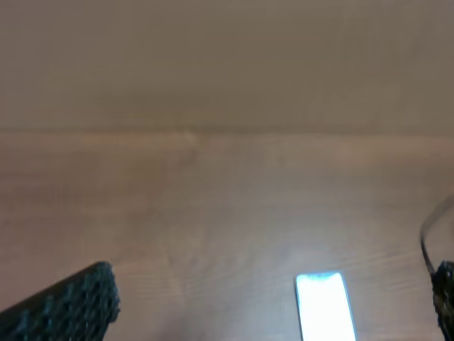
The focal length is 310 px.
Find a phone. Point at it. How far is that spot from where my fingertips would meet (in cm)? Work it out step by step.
Where the fingertips would meet: pixel (263, 280), depth ≈ 9.5 cm
Phone: pixel (323, 306), depth ≈ 44.8 cm
Ahead = object depth − fingertip depth = 44.8 − 9.5 = 35.3 cm
Right of the fingertips ≈ 8.5 cm
Down from the fingertips ≈ 16.4 cm
Distance = √(ahead² + right² + down²) = √(35.3² + 8.5² + 16.4²) = 39.8 cm
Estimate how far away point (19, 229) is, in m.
0.476
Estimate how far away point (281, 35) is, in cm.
44.4
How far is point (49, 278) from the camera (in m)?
0.442
